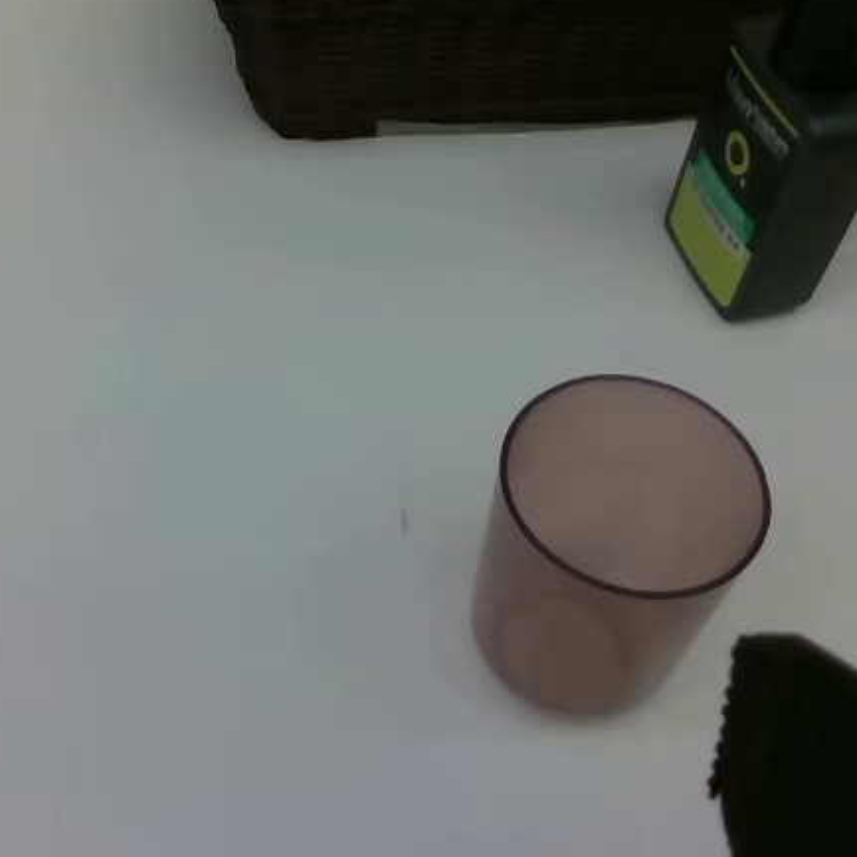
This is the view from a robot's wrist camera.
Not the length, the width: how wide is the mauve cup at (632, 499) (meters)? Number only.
0.063
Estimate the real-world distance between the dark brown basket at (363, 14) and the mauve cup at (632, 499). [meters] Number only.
0.225
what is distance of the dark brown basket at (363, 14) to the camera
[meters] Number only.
0.476
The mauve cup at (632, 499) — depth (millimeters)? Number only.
360
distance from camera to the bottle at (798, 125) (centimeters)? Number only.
39.4
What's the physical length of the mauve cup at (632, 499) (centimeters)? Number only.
10.3
